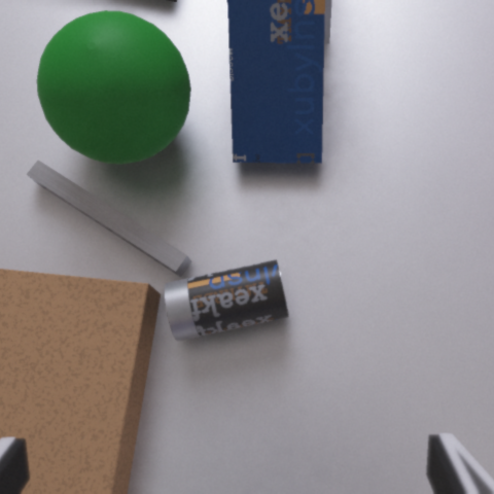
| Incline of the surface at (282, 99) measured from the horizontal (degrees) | 37 |
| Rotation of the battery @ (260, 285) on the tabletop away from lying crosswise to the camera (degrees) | 11 |
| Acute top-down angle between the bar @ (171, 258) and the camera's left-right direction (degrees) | 34 |
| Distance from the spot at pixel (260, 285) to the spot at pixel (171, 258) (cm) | 4.7 |
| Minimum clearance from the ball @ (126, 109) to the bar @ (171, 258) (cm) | 1.5 |
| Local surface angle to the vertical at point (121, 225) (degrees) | 90 |
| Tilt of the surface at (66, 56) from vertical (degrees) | 68 |
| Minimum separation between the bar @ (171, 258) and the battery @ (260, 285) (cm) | 0.5 |
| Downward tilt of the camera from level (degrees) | 73 |
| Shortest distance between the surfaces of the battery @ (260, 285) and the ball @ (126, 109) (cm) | 5.7 |
